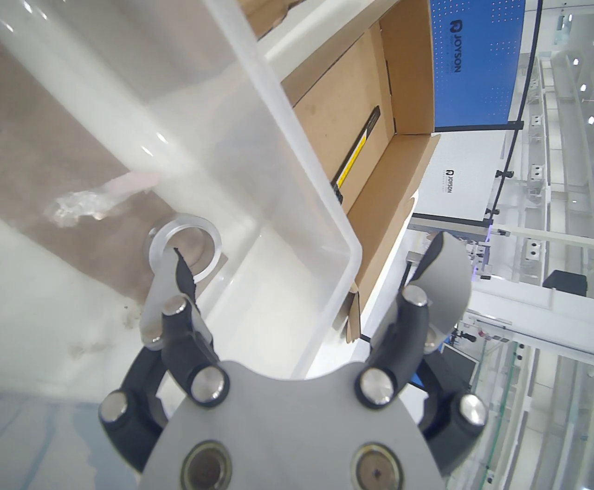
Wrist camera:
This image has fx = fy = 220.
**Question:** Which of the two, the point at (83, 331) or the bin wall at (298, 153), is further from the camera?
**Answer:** the point at (83, 331)

